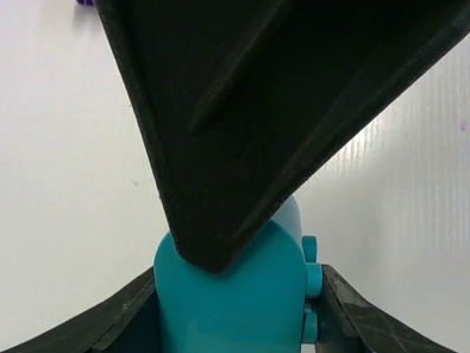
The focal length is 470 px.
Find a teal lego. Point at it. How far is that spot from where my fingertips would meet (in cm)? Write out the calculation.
Where the fingertips would meet: at (240, 275), depth ~ 14.9 cm
Teal lego: at (236, 328), depth ~ 11.8 cm
Ahead = object depth - fingertip depth = 11.8 - 14.9 = -3.1 cm
Right of the fingertips ~ 0.0 cm
Down from the fingertips ~ 1.0 cm
Total distance = sqrt(ahead**2 + right**2 + down**2) = sqrt((-3.1)**2 + 0.0**2 + 1.0**2) = 3.3 cm
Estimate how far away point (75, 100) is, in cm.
39.1
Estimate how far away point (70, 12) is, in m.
0.402
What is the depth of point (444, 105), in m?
0.338
